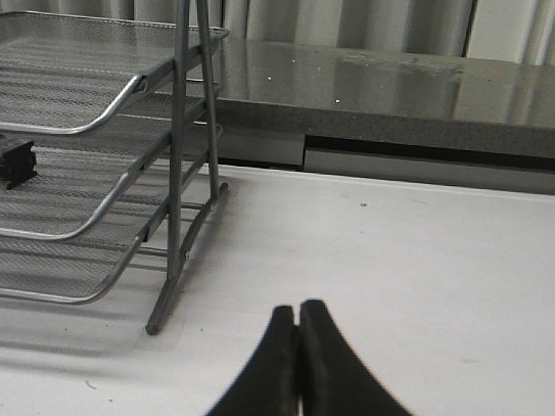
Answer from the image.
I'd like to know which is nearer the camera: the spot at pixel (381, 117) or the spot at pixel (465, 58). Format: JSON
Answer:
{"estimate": "spot at pixel (381, 117)"}
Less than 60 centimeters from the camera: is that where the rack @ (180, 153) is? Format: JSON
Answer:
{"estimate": true}
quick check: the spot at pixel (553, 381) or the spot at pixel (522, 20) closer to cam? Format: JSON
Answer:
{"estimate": "spot at pixel (553, 381)"}
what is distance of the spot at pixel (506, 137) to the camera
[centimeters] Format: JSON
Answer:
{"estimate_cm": 64.9}
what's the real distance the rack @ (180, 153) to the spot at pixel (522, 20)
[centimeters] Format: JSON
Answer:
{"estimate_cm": 100.2}
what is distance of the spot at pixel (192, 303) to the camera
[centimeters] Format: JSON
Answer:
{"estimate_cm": 42.9}
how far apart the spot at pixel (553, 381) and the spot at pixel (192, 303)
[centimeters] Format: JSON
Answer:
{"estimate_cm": 28.6}
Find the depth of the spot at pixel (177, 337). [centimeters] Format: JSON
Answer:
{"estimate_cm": 38.9}
